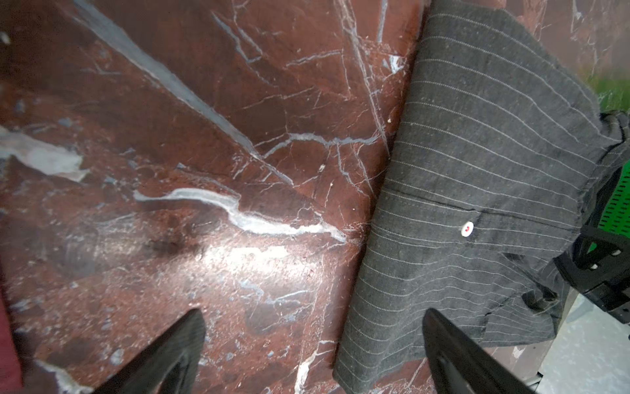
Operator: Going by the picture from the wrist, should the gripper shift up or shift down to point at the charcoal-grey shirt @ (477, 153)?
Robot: Up.
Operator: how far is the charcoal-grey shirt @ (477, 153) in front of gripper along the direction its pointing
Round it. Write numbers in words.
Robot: Eight centimetres.
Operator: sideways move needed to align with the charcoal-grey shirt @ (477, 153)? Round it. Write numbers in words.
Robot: Eleven centimetres right.
